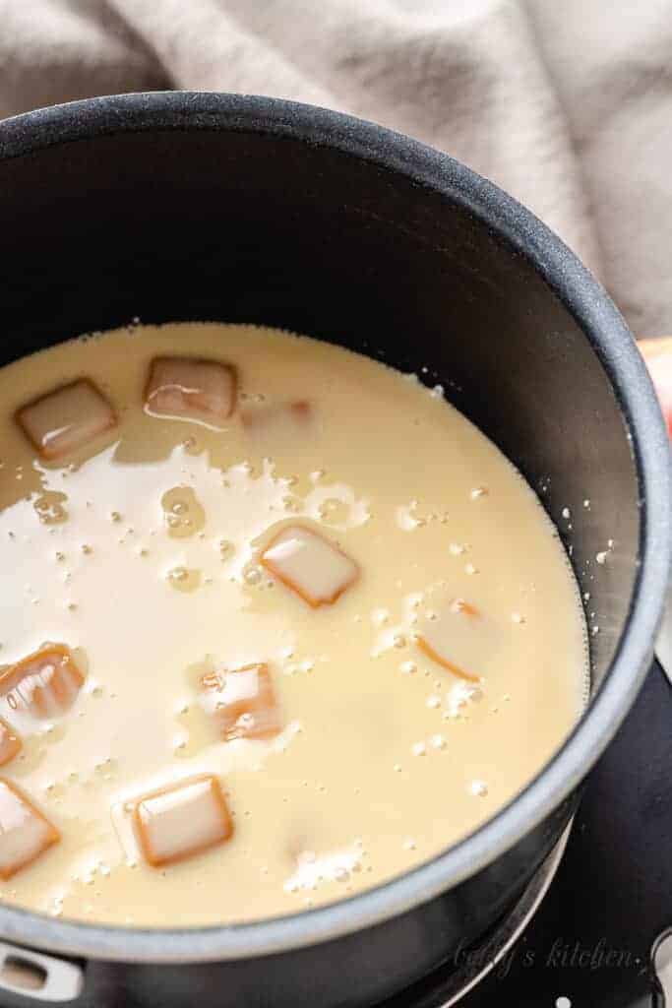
Operator: From where this photo was taken, how far away is the melting caramel piece at (66, 418) in cm? A rough figure will do. Reply in plain English.
Robot: It's 49 cm away.
Operator: From where this photo was taken, how far away is the surface at (264, 173) in cm? A rough figure will do. Reply in plain English.
Robot: It's 46 cm away.
Operator: From where this photo was taken, how far away is the surface at (289, 605) in cm? A rough figure will do. Reply in plain English.
Robot: It's 46 cm away.
Operator: From where this photo was taken, how far away is the surface at (214, 23) in cm? A rough figure will do. Reply in plain English.
Robot: It's 53 cm away.
Operator: From where this photo was taken, how far away is the surface at (257, 742) in cm? A rough figure will do. Reply in plain English.
Robot: It's 44 cm away.
Operator: Based on this photo, what's the distance between the surface at (257, 742) and the melting caramel piece at (66, 418) in cm? A rough figure will do. Reply in plain English.
Robot: approx 9 cm
